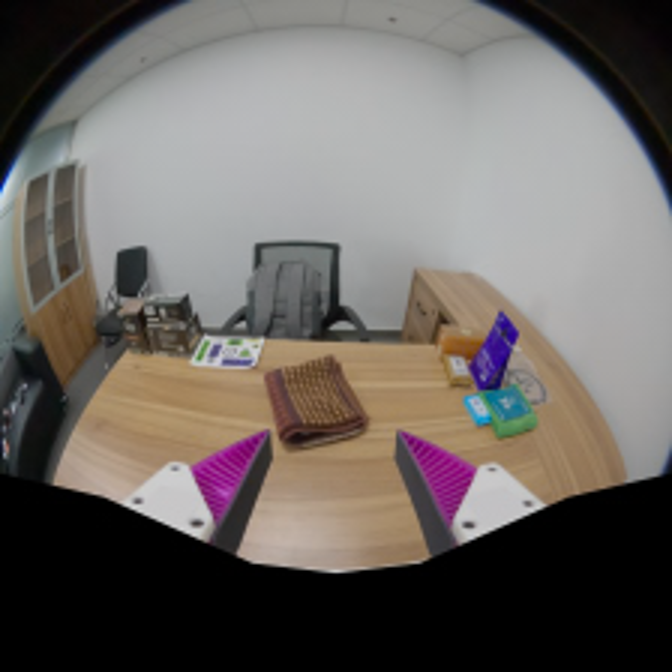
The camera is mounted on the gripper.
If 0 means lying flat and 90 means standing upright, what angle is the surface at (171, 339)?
86 degrees
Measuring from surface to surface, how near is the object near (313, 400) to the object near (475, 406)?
244 mm
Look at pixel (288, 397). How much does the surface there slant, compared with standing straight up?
77 degrees
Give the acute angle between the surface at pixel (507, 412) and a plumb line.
87 degrees
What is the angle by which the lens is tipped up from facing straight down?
56 degrees
